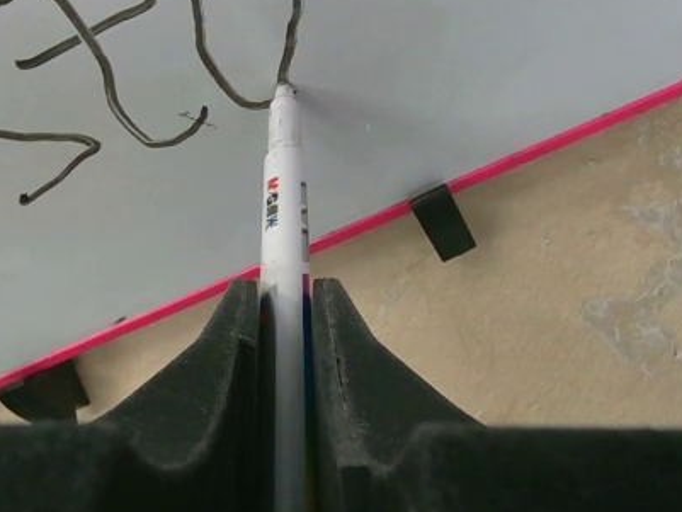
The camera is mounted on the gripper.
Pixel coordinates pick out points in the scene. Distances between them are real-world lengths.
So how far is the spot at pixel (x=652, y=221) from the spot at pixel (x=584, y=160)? 30mm
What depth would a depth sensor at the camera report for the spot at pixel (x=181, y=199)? 214mm
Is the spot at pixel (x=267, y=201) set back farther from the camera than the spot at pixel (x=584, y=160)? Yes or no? no
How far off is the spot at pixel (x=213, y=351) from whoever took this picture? 103mm
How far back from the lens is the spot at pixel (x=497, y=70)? 207mm
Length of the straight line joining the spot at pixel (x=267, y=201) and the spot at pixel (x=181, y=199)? 55mm
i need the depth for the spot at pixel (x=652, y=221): 254mm
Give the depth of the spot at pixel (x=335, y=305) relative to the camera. 125mm
